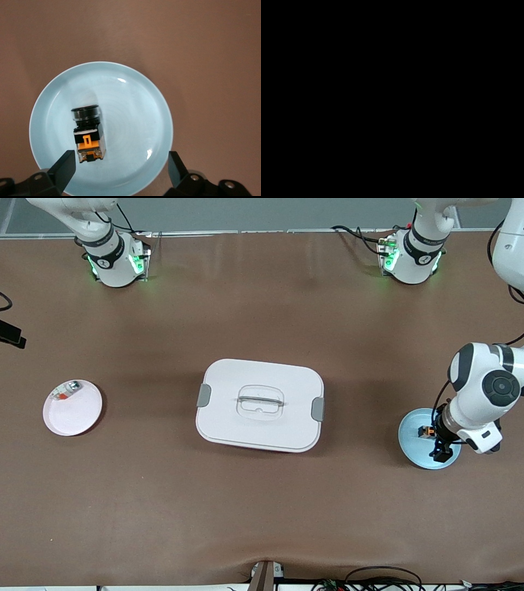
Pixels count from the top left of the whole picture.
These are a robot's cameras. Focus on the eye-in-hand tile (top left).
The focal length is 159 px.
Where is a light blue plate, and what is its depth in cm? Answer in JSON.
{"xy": [134, 106], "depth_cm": 22.1}
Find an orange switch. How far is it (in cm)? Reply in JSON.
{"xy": [88, 137], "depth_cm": 18.7}
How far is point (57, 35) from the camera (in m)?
0.211
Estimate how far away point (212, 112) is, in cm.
23.2
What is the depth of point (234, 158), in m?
0.239
